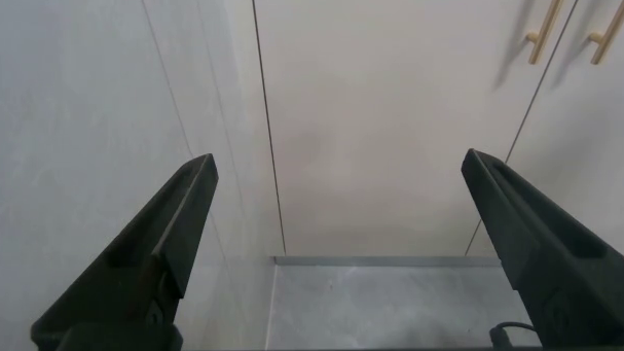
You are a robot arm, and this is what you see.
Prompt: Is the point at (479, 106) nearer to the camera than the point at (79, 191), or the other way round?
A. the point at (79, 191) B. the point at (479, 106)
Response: A.

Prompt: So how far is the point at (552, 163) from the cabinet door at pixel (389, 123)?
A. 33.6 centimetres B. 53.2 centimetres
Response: A.

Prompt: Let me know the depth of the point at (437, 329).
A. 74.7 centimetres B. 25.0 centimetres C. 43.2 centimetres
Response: A.

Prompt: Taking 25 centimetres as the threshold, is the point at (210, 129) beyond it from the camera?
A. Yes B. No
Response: A.

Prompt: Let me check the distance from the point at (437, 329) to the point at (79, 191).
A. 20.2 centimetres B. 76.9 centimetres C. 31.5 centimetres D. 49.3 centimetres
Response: B.

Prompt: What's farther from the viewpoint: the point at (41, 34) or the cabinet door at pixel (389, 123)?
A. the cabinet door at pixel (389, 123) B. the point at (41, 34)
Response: A.

